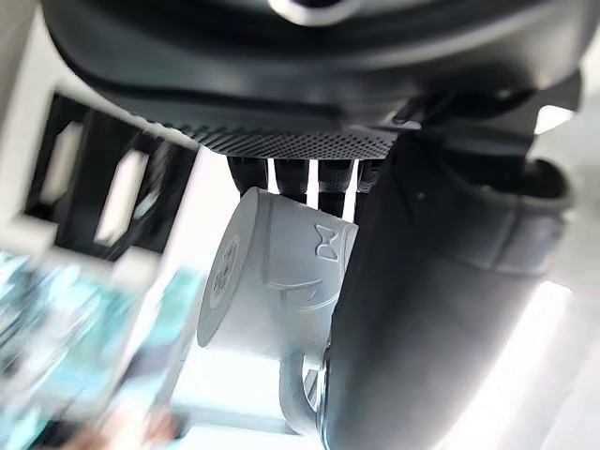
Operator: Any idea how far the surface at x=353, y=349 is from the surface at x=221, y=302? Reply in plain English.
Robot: Just about 5.8cm.
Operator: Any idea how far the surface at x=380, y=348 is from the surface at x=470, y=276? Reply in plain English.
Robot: Just about 2.1cm.
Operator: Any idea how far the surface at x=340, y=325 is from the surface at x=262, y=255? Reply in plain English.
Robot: Just about 4.2cm.
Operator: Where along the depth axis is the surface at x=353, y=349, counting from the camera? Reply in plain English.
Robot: Roughly 5.8cm.
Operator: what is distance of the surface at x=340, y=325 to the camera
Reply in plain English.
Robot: The camera is 6.3cm from the surface at x=340, y=325.
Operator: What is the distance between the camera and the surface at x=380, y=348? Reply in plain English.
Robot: Around 5.3cm.
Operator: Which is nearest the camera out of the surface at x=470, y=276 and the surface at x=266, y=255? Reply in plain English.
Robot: That would be the surface at x=470, y=276.
